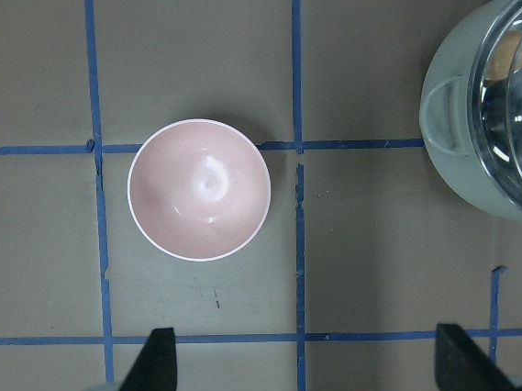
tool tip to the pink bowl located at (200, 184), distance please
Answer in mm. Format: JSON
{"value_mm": 359}
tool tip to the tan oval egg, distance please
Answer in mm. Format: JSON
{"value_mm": 394}
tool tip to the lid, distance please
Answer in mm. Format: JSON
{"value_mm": 419}
